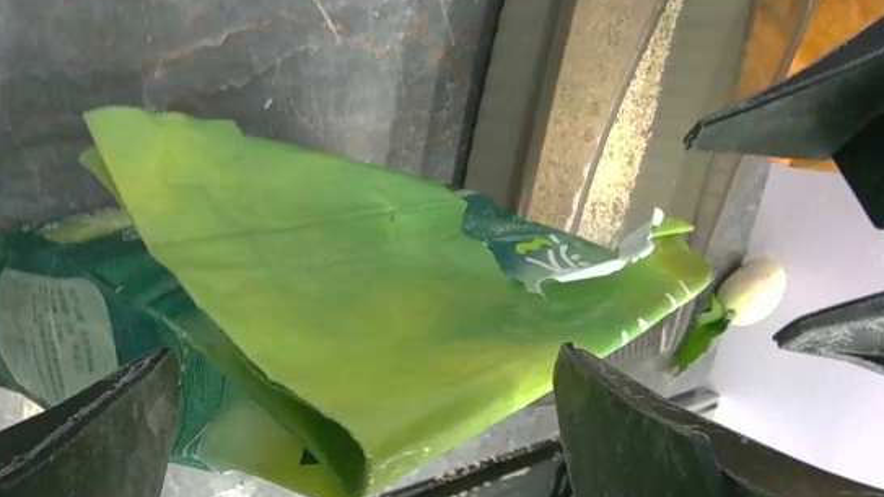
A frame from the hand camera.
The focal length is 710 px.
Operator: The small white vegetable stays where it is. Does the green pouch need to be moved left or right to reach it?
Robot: Right
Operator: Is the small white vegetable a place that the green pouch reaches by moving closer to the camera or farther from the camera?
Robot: Farther
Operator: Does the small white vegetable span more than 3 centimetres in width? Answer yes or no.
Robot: Yes
